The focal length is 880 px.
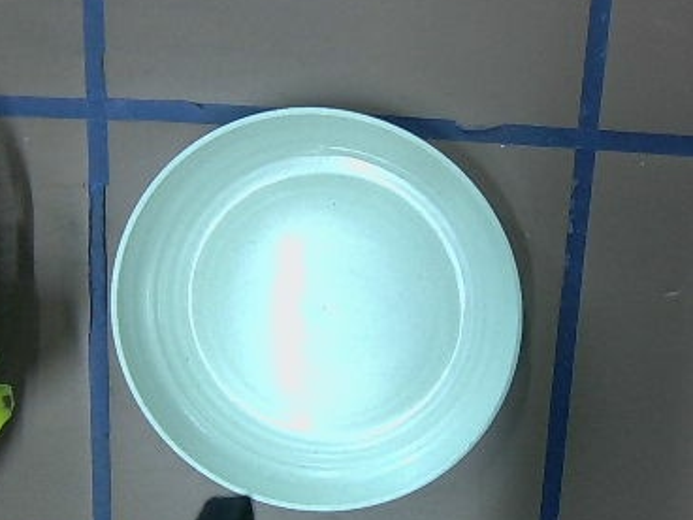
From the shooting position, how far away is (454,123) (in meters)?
0.43

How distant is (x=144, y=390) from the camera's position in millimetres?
443

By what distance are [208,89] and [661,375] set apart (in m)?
0.27

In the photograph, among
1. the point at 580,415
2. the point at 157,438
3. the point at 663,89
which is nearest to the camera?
the point at 663,89

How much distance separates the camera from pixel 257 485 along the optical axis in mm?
445

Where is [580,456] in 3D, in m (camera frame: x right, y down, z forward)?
(0.122, 0.103, 0.445)

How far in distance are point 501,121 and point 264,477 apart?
21.3cm

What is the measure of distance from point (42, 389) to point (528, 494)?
0.853 ft

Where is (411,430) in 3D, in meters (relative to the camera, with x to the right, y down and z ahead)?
(0.033, 0.087, 0.443)

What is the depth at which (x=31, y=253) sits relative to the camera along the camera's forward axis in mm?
467

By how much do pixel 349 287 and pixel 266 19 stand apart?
133mm

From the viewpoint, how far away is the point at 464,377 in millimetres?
433

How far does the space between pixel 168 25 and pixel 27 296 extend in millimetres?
155

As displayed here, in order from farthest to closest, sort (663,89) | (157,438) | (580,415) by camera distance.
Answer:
(157,438), (580,415), (663,89)

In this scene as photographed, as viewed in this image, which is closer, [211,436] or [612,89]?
[612,89]

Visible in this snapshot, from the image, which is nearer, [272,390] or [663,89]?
[663,89]

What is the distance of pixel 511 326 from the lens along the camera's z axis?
0.42 m

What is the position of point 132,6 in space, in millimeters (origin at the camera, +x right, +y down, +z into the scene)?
(-100, -120, 439)

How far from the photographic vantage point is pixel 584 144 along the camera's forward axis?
1.372ft

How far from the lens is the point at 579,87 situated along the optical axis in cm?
41.4

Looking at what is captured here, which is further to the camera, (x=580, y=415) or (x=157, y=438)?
(x=157, y=438)

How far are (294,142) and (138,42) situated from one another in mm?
90

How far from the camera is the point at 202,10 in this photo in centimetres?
43.4
